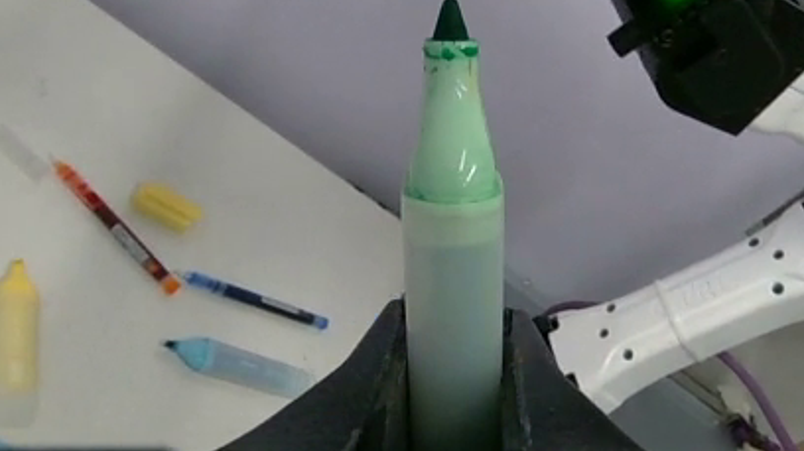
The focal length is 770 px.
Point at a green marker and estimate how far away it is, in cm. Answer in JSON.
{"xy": [454, 195], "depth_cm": 10.1}
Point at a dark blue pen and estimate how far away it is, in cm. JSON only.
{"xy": [200, 280], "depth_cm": 53.8}
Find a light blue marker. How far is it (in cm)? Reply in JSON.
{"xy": [235, 365], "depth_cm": 51.0}
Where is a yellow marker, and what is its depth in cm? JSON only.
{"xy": [12, 385], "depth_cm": 40.7}
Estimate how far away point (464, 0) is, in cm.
67.0
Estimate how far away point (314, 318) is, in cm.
59.2
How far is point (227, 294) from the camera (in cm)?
54.9
